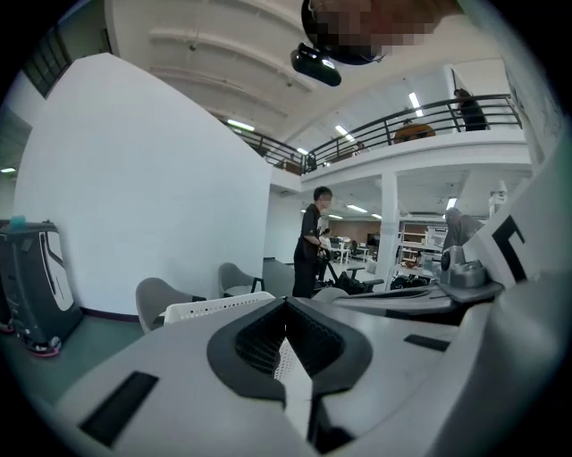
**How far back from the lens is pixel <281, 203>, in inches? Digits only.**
190.2

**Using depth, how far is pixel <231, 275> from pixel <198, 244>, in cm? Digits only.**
45.9

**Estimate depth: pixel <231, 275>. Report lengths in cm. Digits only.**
131.6

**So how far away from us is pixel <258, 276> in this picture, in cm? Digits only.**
165.3

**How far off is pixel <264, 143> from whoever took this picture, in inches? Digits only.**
126.7

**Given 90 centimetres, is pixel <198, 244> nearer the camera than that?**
no

